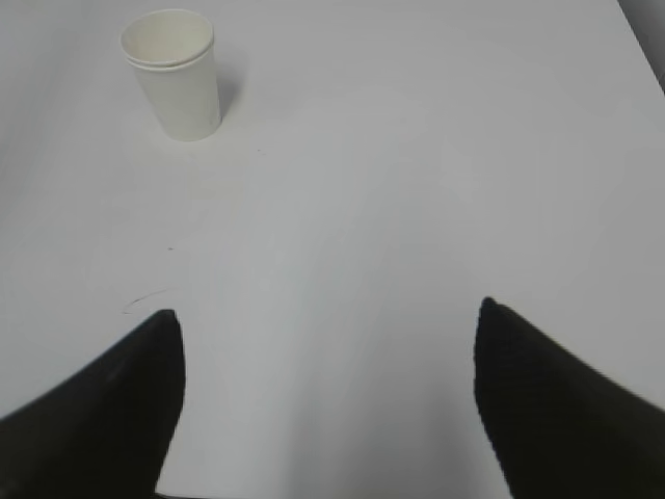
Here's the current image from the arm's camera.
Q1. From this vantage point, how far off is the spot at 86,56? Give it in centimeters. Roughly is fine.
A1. 53 cm

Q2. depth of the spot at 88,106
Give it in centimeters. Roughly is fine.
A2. 49 cm

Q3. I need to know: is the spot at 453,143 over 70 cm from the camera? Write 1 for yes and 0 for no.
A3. 0

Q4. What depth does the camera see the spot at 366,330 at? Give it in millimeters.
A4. 351 mm

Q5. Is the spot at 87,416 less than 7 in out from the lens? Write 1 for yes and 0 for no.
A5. 1

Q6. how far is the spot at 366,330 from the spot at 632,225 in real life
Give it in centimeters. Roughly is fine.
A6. 23 cm

